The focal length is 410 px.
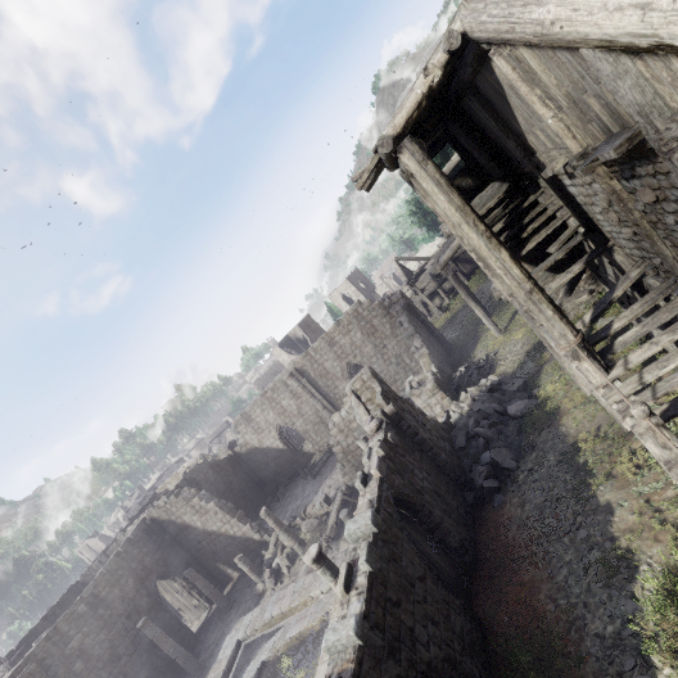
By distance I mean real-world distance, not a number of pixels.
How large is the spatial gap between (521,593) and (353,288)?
70.2 m

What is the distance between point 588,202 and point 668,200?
2663 mm

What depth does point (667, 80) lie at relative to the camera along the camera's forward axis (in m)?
4.47

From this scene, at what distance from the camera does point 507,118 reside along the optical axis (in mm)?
8992

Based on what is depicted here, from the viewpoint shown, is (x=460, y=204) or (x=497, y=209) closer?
(x=460, y=204)

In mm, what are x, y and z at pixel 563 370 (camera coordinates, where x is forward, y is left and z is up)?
(15746, -8379, -1197)

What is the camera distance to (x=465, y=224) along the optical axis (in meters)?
7.95

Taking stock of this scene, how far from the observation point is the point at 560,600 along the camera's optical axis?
899 cm

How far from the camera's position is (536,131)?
27.2ft

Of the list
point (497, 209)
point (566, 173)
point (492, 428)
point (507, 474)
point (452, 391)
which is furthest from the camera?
point (452, 391)

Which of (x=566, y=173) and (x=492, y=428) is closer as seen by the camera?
(x=566, y=173)

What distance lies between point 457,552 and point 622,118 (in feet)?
35.4

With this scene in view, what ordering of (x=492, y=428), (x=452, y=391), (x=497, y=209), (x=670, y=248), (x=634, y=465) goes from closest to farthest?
(x=670, y=248) < (x=634, y=465) < (x=497, y=209) < (x=492, y=428) < (x=452, y=391)

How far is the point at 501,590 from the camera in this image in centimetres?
1043

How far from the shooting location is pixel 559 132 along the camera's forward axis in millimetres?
7179

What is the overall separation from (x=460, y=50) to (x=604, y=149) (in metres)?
3.25

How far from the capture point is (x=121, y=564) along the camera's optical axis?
23209 millimetres

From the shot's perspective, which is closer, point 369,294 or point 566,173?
point 566,173

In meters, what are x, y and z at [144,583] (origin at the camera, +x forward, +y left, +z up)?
(23.43, 11.41, -14.33)

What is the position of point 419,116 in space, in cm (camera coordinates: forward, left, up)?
(766, -146, 408)

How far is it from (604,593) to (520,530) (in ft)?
10.2

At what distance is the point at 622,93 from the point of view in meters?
4.96

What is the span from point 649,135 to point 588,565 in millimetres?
8567
